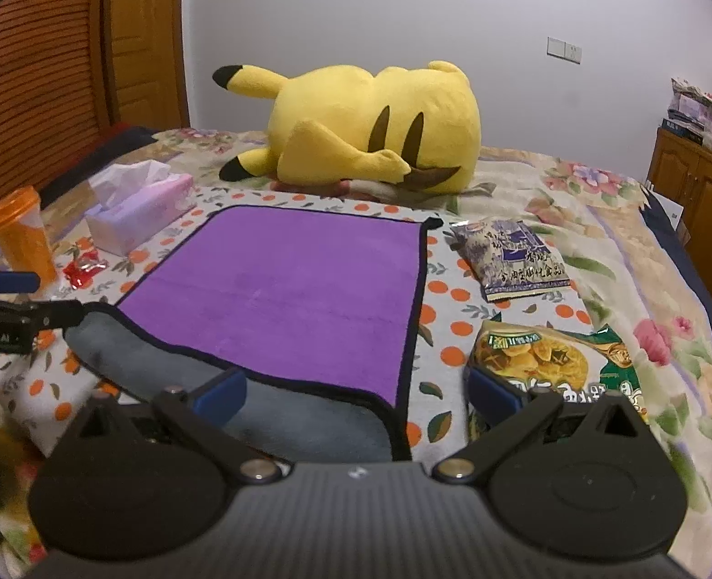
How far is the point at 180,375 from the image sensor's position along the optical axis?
208 mm

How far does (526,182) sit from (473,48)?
3.241 ft

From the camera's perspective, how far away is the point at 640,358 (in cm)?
24.6

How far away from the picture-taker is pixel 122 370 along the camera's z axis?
206 millimetres

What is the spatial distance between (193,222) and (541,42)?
5.102 feet

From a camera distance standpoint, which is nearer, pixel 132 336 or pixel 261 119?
pixel 132 336

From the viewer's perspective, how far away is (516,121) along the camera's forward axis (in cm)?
128.3

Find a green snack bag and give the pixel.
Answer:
[558,361]

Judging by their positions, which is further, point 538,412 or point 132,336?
point 132,336

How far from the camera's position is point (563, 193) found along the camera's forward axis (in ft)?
2.000

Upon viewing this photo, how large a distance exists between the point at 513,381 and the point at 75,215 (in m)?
0.720

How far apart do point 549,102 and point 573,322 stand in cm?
141.7

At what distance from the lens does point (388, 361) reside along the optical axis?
24.9 cm

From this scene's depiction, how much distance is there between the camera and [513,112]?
4.139 ft

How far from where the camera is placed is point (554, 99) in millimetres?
1154

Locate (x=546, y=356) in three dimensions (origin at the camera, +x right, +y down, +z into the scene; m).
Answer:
(0.131, 0.046, 0.202)

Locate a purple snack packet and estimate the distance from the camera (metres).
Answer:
(512, 259), 0.325 metres

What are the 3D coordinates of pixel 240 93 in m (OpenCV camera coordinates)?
(-0.223, -0.376, 0.541)

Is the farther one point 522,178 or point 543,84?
point 543,84
